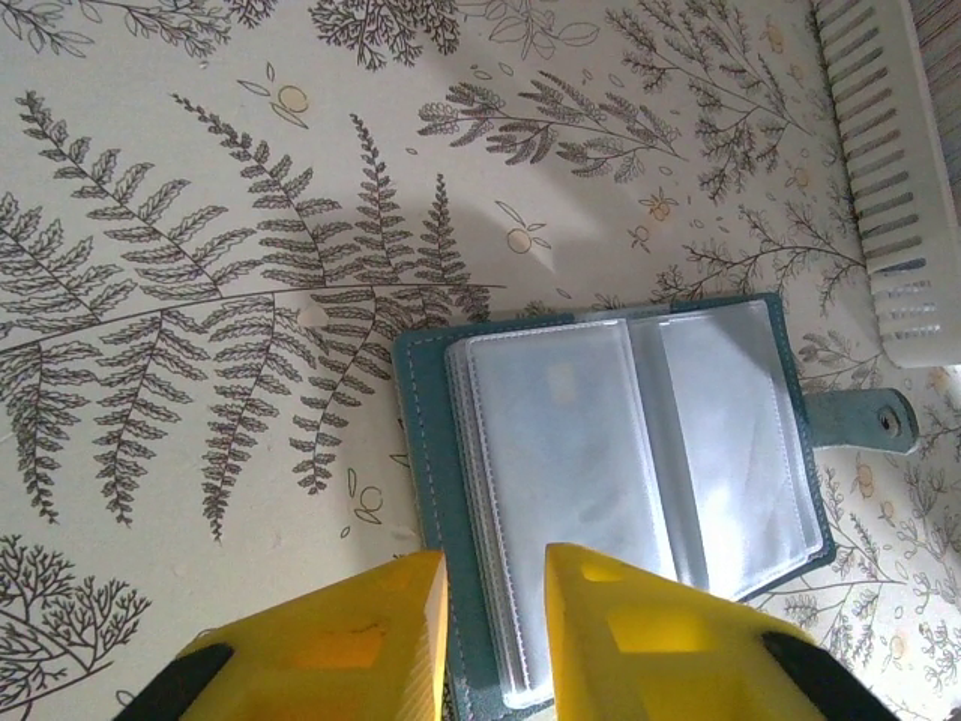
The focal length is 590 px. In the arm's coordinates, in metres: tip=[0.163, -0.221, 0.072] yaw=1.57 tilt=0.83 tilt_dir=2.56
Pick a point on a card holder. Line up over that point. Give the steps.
Card holder: pixel (631, 451)
Where the gripper would land: (375, 547)
Offset right in the picture ~ 0.074 m
Offset up in the picture ~ 0.024 m
Picture right, in the arm's axes = (cos(yaw), sin(yaw)) = (cos(1.57), sin(1.57)) = (0.001, 1.000)
Picture up, in the arm's axes = (-sin(yaw), cos(yaw)) = (-1.000, 0.001)
Move = offset right * picture right + offset up * picture up = 0.074 * (0.001, 1.000) + 0.024 * (-1.000, 0.001) = (-0.024, 0.074) m
Target = tip + move = (0.163, -0.221) + (-0.024, 0.074) = (0.139, -0.147) m
Distance to move = sqrt((-0.024)**2 + 0.074**2) = 0.078 m
Lined up before the move (within 0.02 m)? 0.078 >= 0.02, so no
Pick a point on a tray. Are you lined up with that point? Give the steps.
Tray: pixel (901, 196)
Where the gripper would land: (375, 547)
Offset right in the picture ~ 0.221 m
Offset up in the picture ~ 0.133 m
Picture right, in the arm's axes = (cos(yaw), sin(yaw)) = (cos(1.57), sin(1.57)) = (0.001, 1.000)
Picture up, in the arm's axes = (-sin(yaw), cos(yaw)) = (-1.000, 0.001)
Move = offset right * picture right + offset up * picture up = 0.221 * (0.001, 1.000) + 0.133 * (-1.000, 0.001) = (-0.133, 0.221) m
Target = tip + move = (0.163, -0.221) + (-0.133, 0.221) = (0.030, 0.000) m
Distance to move = sqrt((-0.133)**2 + 0.221**2) = 0.258 m
Lined up (within 0.02 m)? 0.258 >= 0.02, so no
